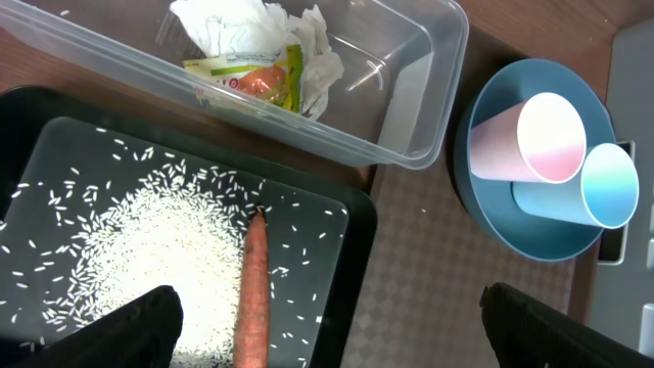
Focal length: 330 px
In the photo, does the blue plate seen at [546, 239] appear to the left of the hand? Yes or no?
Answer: No
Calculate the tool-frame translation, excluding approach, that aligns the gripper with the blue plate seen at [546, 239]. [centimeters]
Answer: 22.7 cm right, 13.1 cm down
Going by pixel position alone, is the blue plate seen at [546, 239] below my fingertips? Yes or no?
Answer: No
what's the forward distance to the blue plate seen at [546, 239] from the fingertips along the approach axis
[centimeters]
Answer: 21.4 cm
